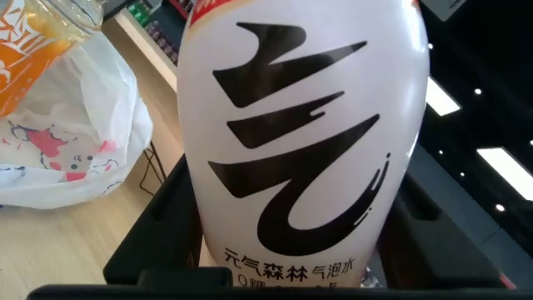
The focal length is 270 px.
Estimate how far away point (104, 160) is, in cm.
35.9
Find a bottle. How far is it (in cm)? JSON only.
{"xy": [304, 70], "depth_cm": 5.8}
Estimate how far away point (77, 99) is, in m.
0.39
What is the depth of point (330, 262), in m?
0.08
